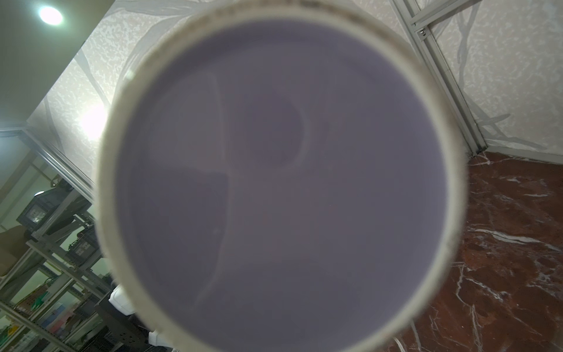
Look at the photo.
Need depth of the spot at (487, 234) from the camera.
0.411 meters
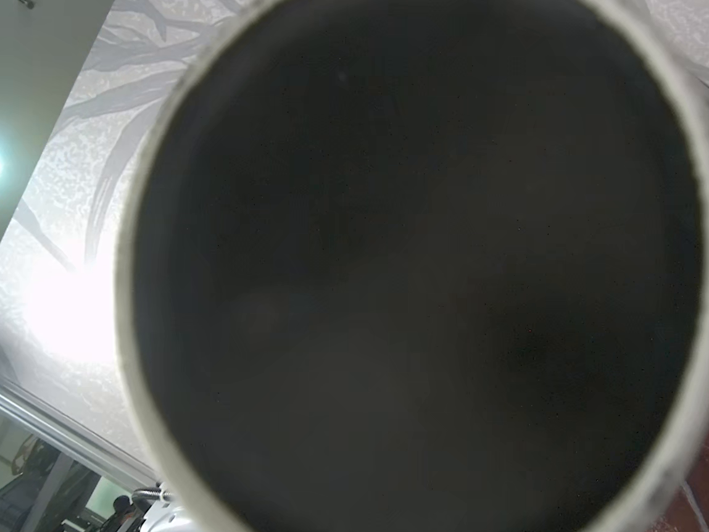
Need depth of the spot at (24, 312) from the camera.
0.814 meters
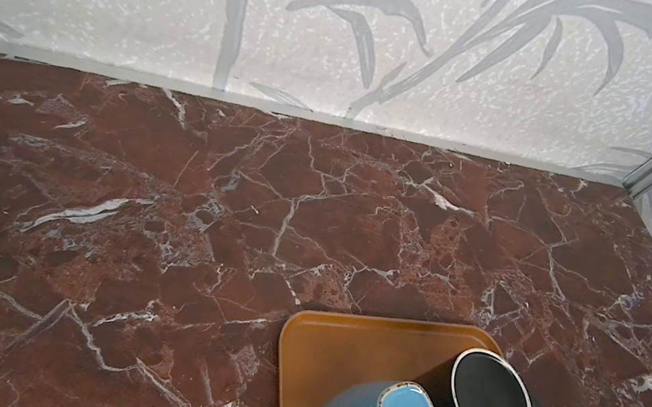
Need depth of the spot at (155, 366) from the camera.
0.399 meters
